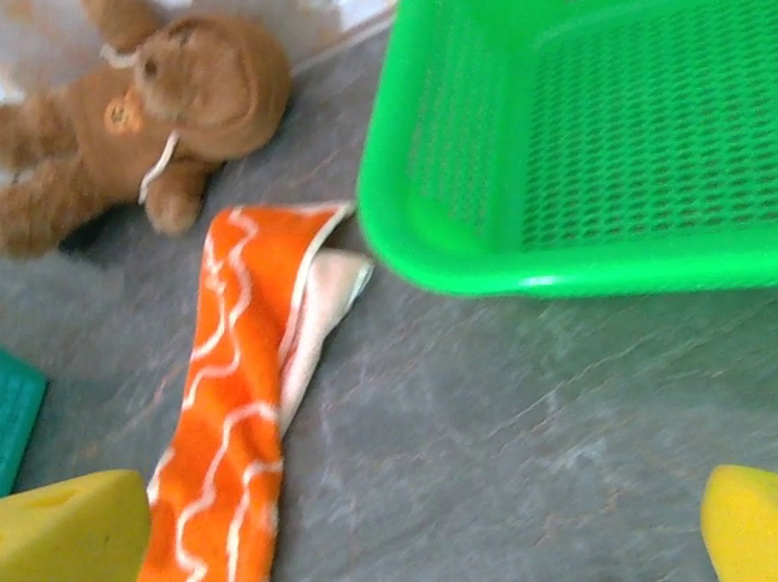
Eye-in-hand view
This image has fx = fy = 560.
For someone facing the lens head-on, which arm, right or left, would have to reach across their body to touch the green basket at pixel 604,121? Answer in JSON.
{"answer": "right"}
Is a rightward sweep from the image centre the one that risks meeting the green basket at pixel 604,121? Answer in JSON.
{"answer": "yes"}
